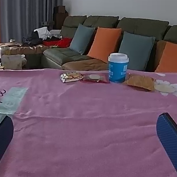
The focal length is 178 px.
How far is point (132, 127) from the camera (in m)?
0.289
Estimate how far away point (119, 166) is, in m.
0.204
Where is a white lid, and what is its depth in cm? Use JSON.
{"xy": [118, 57], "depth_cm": 49.3}
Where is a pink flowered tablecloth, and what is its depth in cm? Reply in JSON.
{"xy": [96, 127], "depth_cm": 29.2}
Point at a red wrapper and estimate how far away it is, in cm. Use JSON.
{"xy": [94, 78], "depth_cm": 51.7}
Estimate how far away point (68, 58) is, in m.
2.086
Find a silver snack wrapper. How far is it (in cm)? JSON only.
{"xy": [70, 76], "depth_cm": 51.3}
